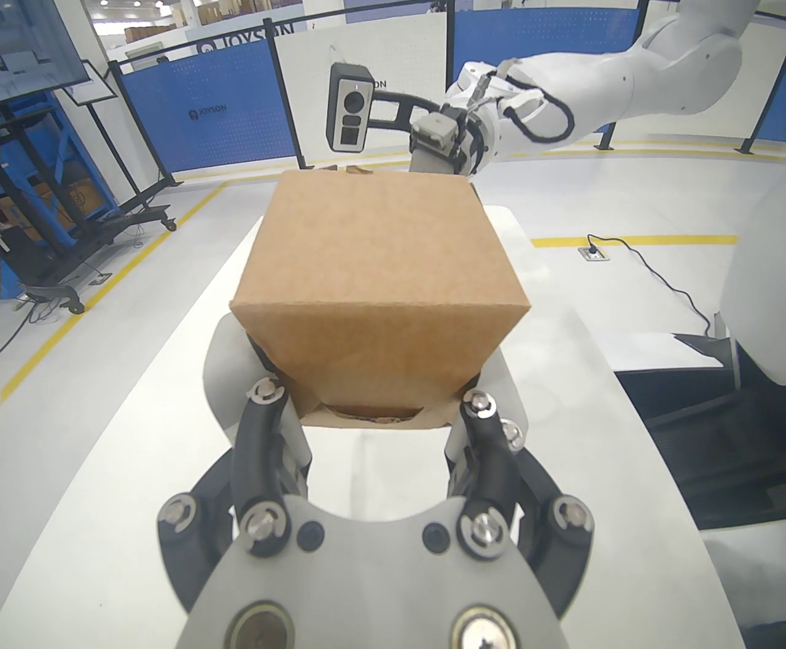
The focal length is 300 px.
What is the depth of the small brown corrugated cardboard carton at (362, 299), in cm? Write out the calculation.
Physical size ≈ 7.3 cm
Edge pixels: (235, 296), (528, 303)
Size in pixels = √((528 − 235)² + (303 − 296)²) = 293 px
Distance = focal length × physical size / size in pixels = 300 × 7.3 / 293 = 7.5 cm
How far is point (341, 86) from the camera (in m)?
0.238
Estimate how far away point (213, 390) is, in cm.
9.0
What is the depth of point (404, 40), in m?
2.165
